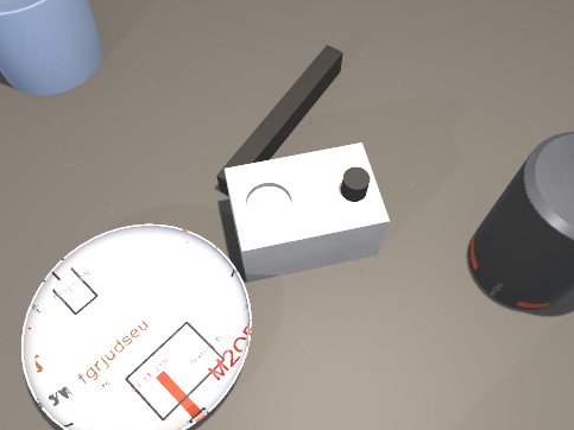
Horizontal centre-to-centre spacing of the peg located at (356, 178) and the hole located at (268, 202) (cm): 5.6 centimeters
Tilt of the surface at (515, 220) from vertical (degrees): 0 deg
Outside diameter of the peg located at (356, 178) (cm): 1.7 centimeters
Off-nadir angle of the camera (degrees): 29 deg
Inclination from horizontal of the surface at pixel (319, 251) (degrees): 90 deg
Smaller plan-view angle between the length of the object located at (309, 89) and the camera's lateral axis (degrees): 57 deg
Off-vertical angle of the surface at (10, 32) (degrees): 3 deg
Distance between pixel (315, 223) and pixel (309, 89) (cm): 14.1 centimeters
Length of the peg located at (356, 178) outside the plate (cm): 1.5 centimeters
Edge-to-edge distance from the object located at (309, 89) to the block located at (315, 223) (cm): 0.4 centimeters
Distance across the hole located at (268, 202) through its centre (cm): 3.0 centimeters
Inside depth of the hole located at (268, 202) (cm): 0.5 centimeters
